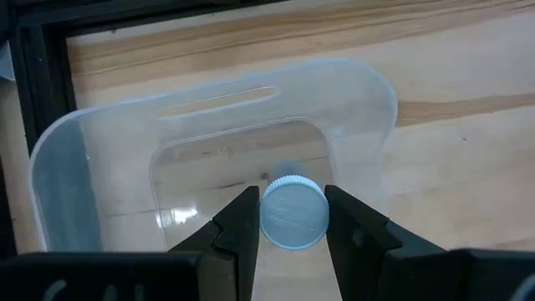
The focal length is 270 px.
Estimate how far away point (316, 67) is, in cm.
18.1
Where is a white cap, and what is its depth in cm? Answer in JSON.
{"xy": [294, 205], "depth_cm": 9.5}
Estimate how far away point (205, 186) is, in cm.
18.1
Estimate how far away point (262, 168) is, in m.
0.181
